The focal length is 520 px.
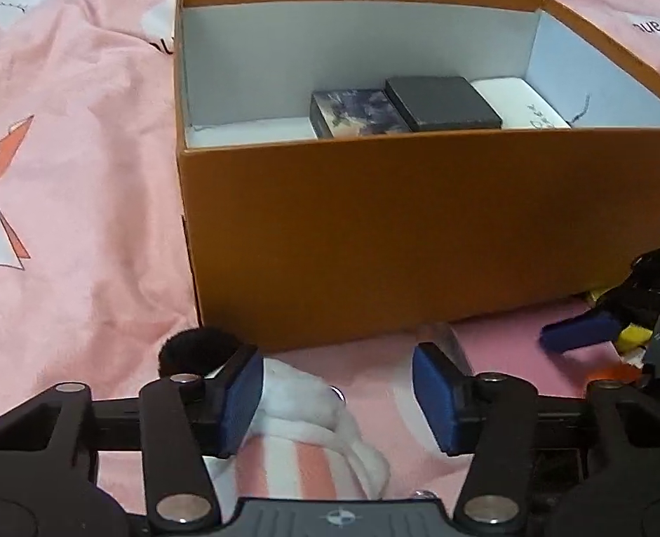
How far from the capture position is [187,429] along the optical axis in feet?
0.273

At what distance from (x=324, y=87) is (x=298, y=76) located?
22 millimetres

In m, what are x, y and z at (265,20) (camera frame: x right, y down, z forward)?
(-0.042, -0.159, 0.310)

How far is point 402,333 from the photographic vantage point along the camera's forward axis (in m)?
0.264

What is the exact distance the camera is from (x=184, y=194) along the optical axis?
0.172 meters

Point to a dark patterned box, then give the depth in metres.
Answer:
(347, 112), 0.345 metres

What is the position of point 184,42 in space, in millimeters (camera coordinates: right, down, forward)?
(-95, -144, 307)

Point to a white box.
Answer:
(521,102)

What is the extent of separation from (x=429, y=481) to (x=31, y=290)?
0.722 ft

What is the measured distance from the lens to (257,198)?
18.0 centimetres

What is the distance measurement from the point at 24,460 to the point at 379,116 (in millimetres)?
321

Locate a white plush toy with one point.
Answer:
(308, 436)

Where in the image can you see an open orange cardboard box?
(429,225)

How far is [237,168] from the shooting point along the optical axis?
0.169m

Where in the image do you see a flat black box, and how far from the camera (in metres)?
[440,102], 0.353 metres

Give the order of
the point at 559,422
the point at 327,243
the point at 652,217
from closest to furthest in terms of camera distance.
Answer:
the point at 559,422 → the point at 327,243 → the point at 652,217

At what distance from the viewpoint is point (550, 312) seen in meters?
0.281

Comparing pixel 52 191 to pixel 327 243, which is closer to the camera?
pixel 327 243

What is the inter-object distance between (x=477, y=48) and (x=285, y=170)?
10.27 inches

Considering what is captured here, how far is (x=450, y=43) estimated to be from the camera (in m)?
0.354

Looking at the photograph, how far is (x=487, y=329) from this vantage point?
0.271 meters

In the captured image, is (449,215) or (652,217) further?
(652,217)
